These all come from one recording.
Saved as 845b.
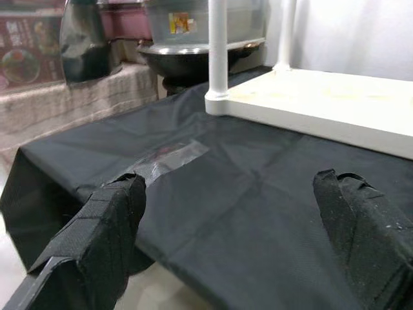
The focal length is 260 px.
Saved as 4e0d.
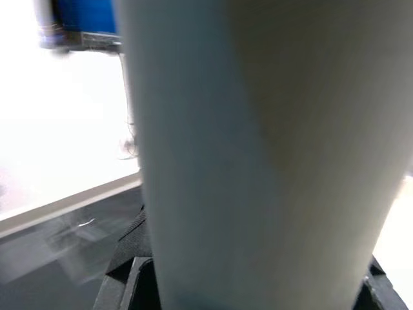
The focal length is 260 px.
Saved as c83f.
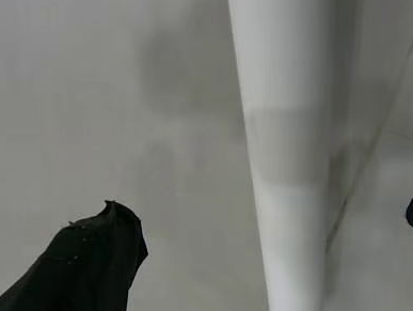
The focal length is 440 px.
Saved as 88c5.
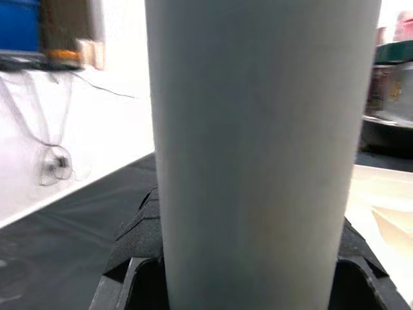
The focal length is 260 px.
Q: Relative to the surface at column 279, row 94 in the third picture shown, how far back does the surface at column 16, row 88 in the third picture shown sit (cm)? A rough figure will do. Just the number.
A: 5
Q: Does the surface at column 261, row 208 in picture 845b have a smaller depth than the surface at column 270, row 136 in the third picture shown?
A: no
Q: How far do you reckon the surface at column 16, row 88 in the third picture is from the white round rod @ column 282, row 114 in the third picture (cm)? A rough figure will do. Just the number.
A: 9
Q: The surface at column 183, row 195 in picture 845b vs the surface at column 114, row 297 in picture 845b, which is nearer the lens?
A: surface at column 114, row 297 in picture 845b
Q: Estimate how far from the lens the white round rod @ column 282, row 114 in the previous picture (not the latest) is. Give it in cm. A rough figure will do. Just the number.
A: 11
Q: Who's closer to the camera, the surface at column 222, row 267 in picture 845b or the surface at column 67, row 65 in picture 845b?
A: surface at column 222, row 267 in picture 845b
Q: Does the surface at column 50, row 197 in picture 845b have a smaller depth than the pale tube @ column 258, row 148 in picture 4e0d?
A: no
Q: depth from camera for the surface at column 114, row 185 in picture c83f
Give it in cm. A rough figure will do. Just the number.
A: 17
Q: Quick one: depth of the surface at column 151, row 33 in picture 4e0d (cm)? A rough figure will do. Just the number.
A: 4
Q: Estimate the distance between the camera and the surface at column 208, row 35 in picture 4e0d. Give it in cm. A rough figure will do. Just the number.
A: 4
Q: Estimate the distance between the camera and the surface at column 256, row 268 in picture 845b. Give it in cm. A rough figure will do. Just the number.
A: 22
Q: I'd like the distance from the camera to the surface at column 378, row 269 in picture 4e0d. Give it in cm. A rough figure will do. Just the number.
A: 7
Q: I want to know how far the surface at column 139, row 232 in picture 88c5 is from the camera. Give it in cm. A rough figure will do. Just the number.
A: 7
